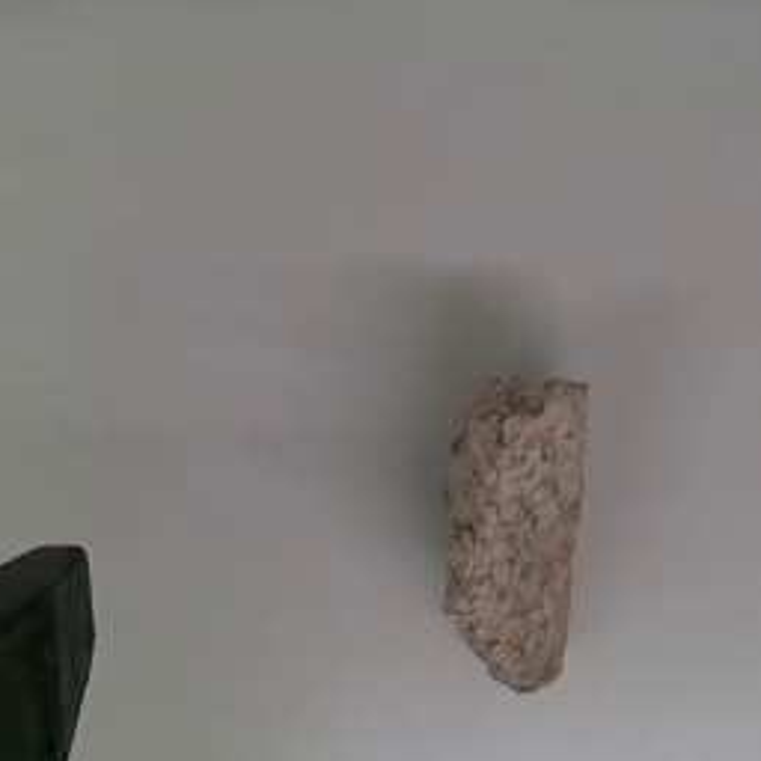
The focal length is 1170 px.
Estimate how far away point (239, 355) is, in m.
0.247
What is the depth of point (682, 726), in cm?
26.8
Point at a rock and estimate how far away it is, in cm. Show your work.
Location: (527, 432)
Opposite edges: (504, 681), (521, 378)
Size in the image = sqrt((521 - 504)**2 + (681 - 378)**2) = 303 px
True size ~ 6.1 cm
Distance from the camera = focal length * true size / size in the image = 1170 * 6.1 / 303 = 23.6 cm
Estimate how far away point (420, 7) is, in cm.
24.0
